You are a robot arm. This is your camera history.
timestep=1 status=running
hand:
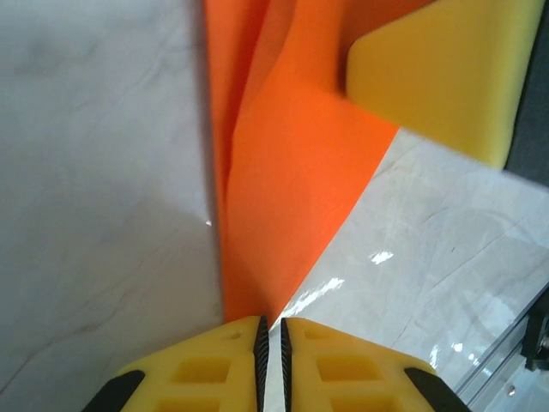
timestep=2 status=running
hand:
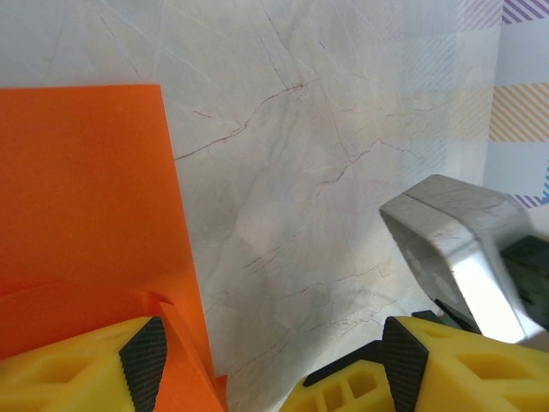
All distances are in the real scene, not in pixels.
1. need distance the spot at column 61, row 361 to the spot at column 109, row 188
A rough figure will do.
0.04 m
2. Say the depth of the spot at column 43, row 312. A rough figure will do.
0.07 m
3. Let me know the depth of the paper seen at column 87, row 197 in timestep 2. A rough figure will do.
0.07 m
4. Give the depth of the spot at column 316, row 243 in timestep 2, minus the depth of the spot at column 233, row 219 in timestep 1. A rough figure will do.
0.08 m
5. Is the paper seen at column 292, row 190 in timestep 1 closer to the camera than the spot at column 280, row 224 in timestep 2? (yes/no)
yes
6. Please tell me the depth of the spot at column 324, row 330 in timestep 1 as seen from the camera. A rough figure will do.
0.08 m
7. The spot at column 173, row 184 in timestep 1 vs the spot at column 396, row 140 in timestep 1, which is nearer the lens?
the spot at column 173, row 184 in timestep 1
